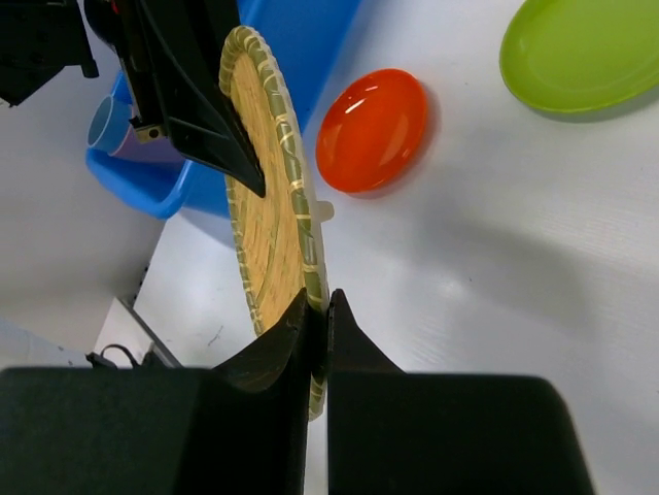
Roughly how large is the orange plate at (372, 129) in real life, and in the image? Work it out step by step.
Physical size: about 14.8 cm
Edges: (339, 190), (405, 72)
Size in pixels = sqrt((405 - 339)^2 + (190 - 72)^2) = 135 px
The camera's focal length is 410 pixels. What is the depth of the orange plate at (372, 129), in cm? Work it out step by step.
Depth = focal length * physical size / size in pixels = 410 * 14.8 / 135 = 44.9 cm
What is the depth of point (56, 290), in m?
0.713
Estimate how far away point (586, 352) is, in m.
0.289
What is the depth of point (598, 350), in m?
0.285
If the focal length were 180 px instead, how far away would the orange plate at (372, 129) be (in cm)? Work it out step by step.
Depth = focal length * physical size / size in pixels = 180 * 14.8 / 135 = 19.7 cm
